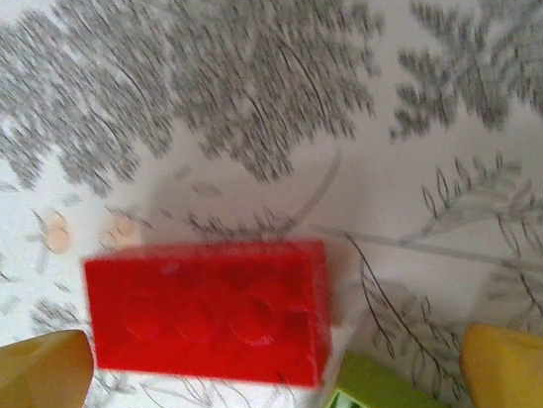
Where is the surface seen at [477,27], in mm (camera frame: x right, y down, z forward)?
(49, -42, 91)

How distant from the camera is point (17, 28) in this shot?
0.134 meters

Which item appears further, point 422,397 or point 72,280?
point 72,280

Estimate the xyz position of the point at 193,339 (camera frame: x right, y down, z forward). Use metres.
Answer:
(-0.020, 0.034, 0.096)

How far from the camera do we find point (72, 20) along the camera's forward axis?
0.127m

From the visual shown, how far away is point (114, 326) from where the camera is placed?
0.344 ft

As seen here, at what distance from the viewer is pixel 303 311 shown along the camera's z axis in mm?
87

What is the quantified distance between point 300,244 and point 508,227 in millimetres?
52

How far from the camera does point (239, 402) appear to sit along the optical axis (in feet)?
0.400

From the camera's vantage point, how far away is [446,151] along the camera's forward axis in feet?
0.316

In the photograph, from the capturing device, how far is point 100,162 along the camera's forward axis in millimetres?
129

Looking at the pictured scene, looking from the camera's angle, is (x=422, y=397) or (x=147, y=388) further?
(x=147, y=388)

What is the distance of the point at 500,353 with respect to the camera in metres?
0.079

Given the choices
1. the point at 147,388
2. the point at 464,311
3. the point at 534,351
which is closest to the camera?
the point at 534,351

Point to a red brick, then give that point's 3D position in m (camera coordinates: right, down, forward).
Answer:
(210, 309), at (-0.015, 0.026, 0.094)

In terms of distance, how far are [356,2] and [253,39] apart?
0.029m

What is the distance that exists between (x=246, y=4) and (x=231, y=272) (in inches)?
2.93
